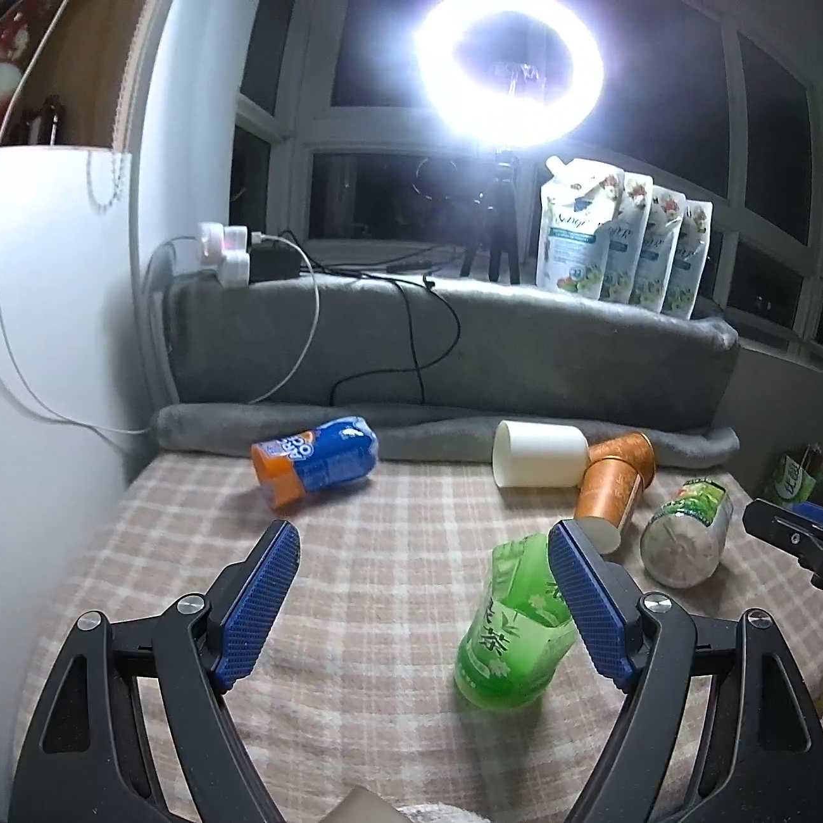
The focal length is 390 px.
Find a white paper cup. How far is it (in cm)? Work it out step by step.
Position in the image: (532, 455)
Opposite edges: (539, 487), (541, 424)
Size in pixels = √((541 − 539)² + (487 − 424)²) = 63 px
Actual size ≈ 6.9 cm
Distance from the camera = focal length × actual size / size in pixels = 390 × 6.9 / 63 = 42.7 cm
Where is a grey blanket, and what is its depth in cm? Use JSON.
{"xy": [412, 432], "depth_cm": 45.1}
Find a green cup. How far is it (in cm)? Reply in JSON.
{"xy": [518, 638], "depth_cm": 16.0}
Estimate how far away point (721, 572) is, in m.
0.304
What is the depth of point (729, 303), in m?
1.190
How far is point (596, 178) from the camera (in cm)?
45.5
